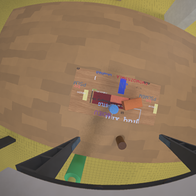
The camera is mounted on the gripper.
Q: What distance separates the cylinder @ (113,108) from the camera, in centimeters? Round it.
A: 42 centimeters
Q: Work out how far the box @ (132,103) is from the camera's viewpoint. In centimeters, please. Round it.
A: 44 centimeters
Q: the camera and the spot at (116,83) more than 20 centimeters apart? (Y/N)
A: Y
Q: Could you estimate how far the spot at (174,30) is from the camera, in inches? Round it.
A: 19 inches
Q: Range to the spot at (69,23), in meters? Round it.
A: 0.52 meters
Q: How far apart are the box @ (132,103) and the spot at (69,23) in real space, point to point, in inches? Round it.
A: 21 inches
